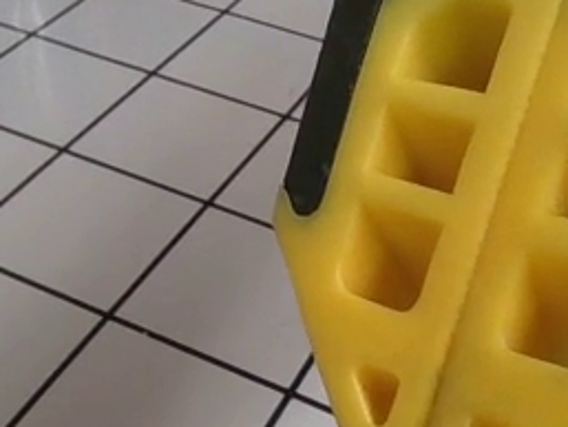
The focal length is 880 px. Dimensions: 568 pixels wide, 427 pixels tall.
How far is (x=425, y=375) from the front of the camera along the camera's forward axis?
0.293ft

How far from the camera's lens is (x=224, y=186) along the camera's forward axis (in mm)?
512

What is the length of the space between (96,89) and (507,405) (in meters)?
0.527

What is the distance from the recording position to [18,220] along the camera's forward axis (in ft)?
1.573

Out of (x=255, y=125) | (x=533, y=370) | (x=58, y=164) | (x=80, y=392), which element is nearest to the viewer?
(x=533, y=370)

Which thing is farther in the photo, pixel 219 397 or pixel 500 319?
pixel 219 397

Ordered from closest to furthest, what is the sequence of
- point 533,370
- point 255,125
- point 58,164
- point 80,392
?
point 533,370
point 80,392
point 58,164
point 255,125

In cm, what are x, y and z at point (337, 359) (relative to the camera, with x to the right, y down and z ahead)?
(0.6, 1.6, 9.5)

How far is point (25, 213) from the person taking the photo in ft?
1.590

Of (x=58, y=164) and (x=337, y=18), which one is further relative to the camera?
(x=58, y=164)

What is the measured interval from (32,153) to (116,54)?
122 mm

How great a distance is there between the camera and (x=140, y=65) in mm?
607

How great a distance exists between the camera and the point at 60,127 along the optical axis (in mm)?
547

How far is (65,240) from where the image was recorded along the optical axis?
0.469 meters

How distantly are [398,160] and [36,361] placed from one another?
339 millimetres

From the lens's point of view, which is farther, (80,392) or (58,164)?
(58,164)

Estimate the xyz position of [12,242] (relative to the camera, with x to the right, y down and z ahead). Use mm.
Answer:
(-145, 16, 465)

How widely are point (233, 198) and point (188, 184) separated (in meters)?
0.028

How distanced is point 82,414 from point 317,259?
0.311 metres

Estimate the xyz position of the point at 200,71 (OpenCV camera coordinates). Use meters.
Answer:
(-0.057, -0.095, 0.606)

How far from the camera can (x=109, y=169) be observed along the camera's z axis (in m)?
0.519

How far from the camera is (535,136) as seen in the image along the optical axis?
3.51 inches
